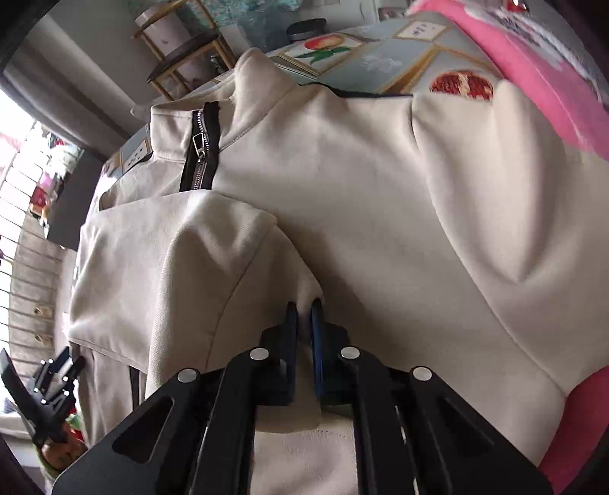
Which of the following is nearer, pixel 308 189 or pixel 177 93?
pixel 308 189

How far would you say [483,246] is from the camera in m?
0.103

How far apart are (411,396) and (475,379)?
62mm

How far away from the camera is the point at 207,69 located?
3.780ft

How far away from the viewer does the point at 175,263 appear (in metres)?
0.115

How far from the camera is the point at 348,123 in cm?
16.1

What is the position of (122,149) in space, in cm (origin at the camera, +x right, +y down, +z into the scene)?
(-35.8, -20.5, 33.1)

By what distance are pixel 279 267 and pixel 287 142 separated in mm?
101

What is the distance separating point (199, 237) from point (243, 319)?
54 millimetres

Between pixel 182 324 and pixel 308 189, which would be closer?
pixel 182 324

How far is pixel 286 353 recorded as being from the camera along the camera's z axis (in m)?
0.080

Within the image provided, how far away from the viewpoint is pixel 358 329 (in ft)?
0.387

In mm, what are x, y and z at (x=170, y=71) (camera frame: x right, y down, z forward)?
(-617, -844, 717)

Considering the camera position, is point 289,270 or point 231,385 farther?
point 289,270

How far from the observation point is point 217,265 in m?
0.124

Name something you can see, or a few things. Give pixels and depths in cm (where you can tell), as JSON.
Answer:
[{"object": "pink cloth", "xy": [541, 76]}, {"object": "jacket", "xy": [361, 198], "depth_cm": 14.2}, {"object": "sleeve", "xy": [182, 267], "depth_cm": 11.6}]

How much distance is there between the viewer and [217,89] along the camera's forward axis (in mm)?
209

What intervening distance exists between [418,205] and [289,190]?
0.086m
